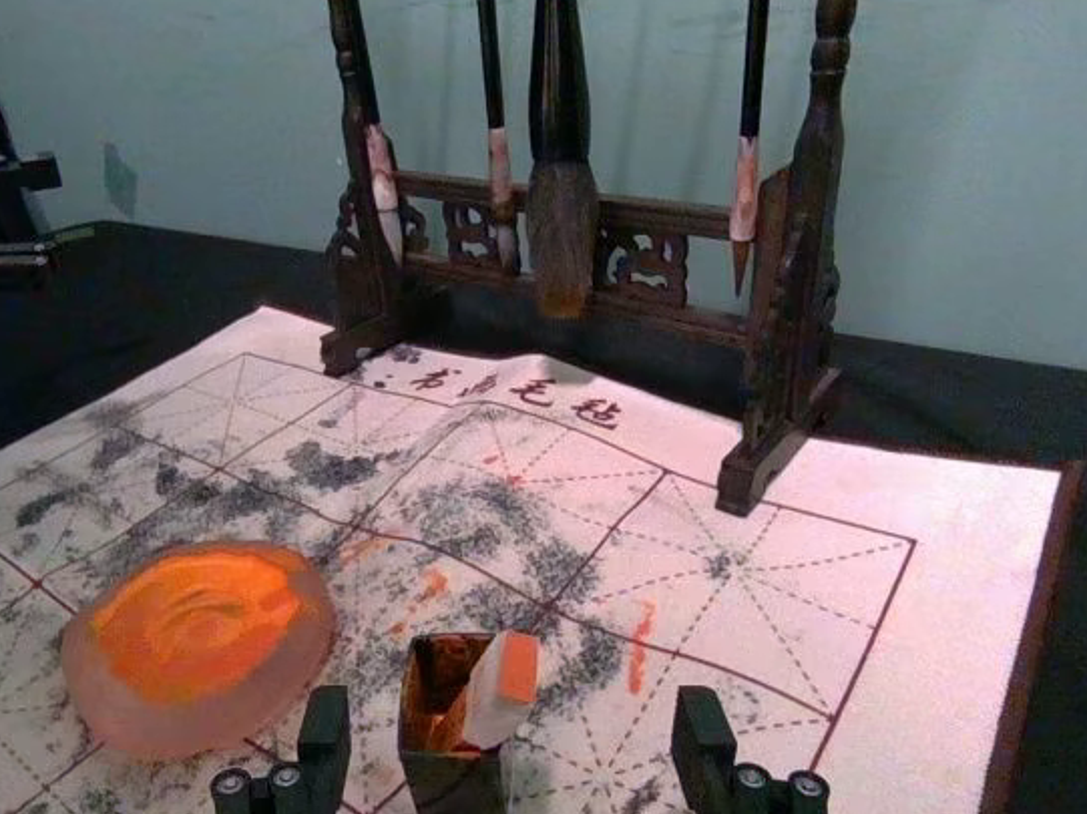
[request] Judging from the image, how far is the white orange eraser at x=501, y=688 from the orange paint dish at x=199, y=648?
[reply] approx. 14.1 cm
